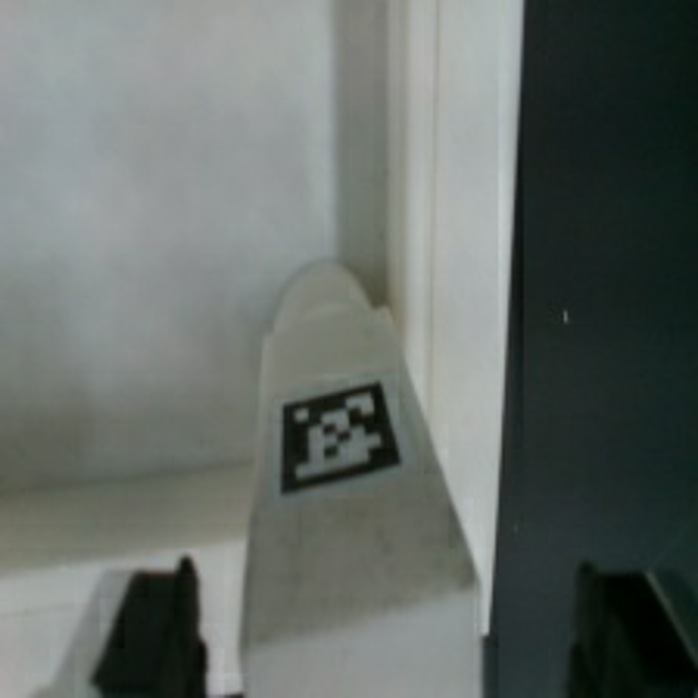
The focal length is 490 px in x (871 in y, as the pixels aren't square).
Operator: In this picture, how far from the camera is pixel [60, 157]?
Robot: 0.131 metres.
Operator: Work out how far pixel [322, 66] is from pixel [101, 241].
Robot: 0.067 metres.
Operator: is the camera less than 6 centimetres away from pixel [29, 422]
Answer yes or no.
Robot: No.
